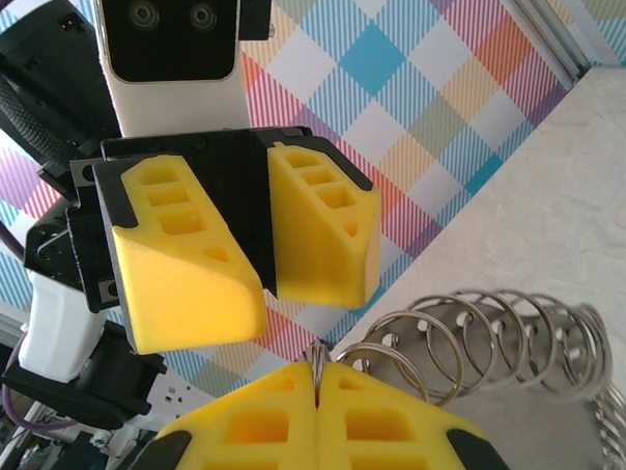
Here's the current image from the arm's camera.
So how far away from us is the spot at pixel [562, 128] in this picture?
The camera sees the spot at pixel [562, 128] at a depth of 26.6 in.
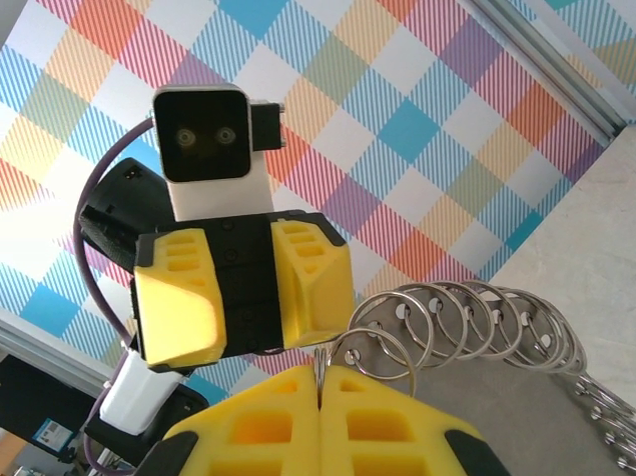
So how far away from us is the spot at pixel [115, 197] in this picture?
The camera sees the spot at pixel [115, 197] at a depth of 9.5 in.
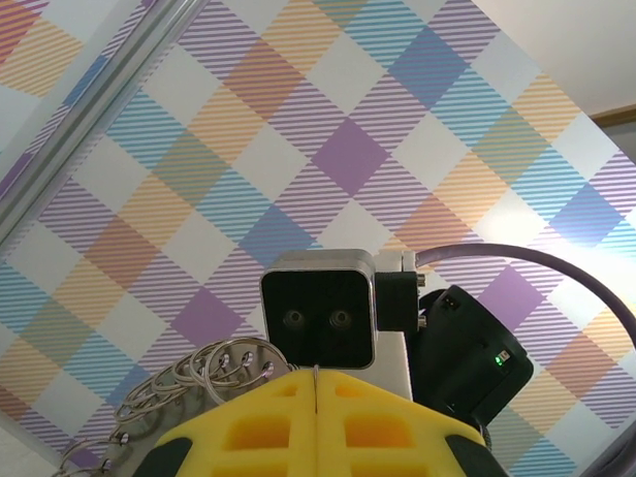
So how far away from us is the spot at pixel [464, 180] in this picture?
The camera sees the spot at pixel [464, 180] at a depth of 25.0 in.
